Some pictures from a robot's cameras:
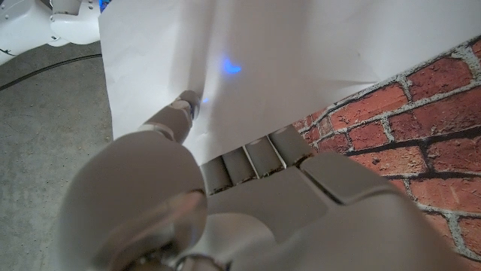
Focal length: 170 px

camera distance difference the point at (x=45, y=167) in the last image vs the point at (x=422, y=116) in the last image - 32.4cm
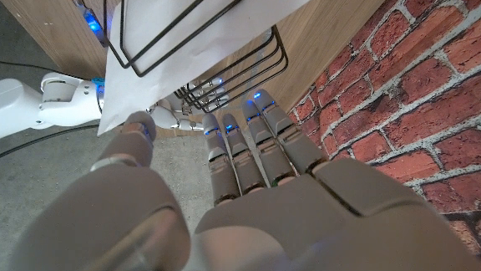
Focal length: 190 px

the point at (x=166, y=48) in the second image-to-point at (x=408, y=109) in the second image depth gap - 20.9cm
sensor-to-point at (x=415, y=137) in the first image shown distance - 36.4cm
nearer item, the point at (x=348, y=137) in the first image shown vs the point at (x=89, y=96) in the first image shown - the point at (x=348, y=137) in the first image shown
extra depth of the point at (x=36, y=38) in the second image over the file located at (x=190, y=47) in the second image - 18.9cm
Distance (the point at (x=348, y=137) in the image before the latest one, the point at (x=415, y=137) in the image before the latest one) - 14.4cm
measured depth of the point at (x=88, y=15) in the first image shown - 31.3cm
